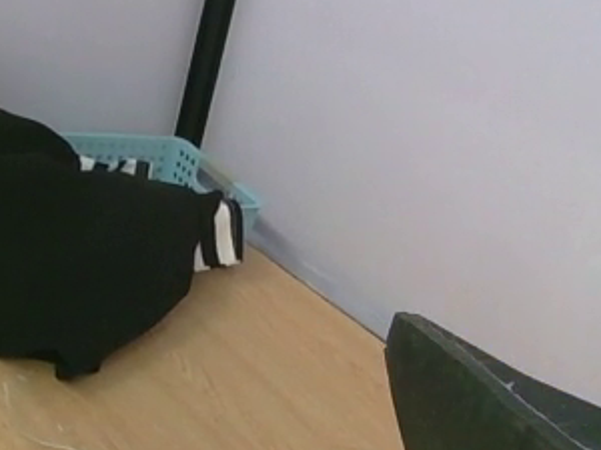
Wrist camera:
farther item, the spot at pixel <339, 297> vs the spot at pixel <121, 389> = spot at pixel <339, 297>
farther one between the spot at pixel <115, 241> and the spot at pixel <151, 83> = spot at pixel <151, 83>
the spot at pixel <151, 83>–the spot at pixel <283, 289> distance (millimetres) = 343
